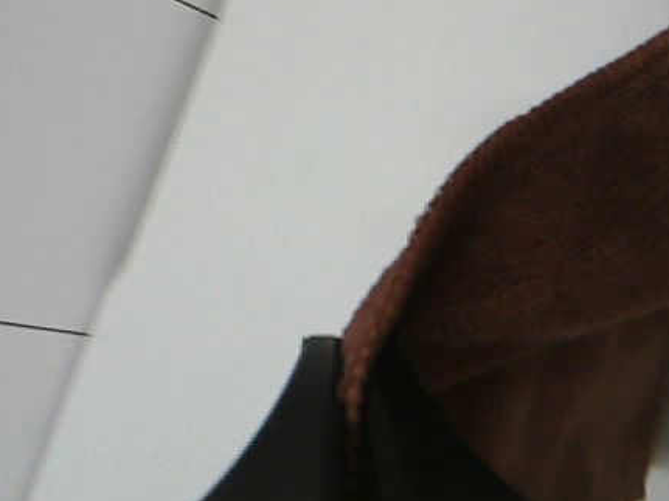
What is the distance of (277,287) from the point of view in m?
0.558

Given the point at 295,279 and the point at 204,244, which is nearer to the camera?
the point at 295,279

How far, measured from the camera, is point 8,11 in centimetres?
61.8

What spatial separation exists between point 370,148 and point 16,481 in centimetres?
49.1

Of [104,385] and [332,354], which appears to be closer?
[332,354]

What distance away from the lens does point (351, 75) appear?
1.810ft

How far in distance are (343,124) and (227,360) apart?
196 mm

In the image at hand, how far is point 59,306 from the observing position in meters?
0.719

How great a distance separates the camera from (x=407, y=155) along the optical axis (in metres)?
0.487

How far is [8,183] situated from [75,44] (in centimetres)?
13.3

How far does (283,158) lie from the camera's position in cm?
59.3

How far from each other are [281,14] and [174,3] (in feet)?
0.354

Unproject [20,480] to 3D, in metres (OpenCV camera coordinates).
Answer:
(-0.295, 0.215, 0.752)

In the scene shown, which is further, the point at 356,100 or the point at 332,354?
the point at 356,100

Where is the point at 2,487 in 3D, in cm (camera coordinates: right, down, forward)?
(-31.0, 22.0, 74.5)

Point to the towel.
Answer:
[624, 241]

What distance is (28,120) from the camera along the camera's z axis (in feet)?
2.139

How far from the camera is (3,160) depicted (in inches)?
25.69
